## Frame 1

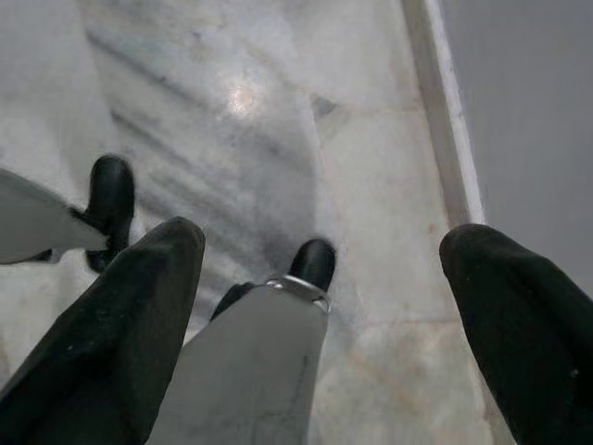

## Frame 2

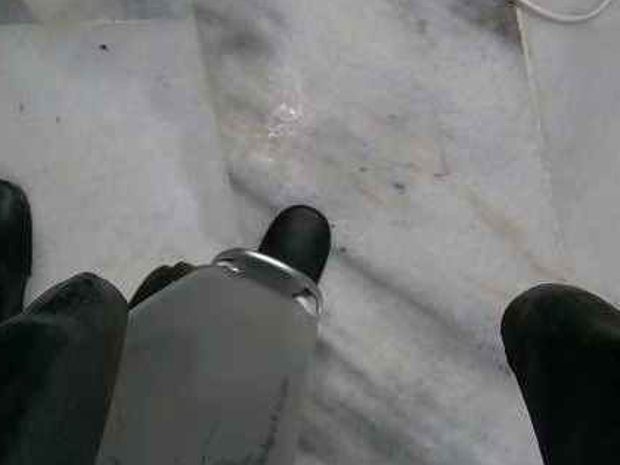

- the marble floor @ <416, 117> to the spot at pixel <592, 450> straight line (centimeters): 56.4
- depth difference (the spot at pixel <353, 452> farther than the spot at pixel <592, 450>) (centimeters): 53.9
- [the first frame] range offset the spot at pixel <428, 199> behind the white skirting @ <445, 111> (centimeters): 8.1
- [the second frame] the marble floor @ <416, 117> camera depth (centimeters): 61.6
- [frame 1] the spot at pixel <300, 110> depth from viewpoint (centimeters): 60.6
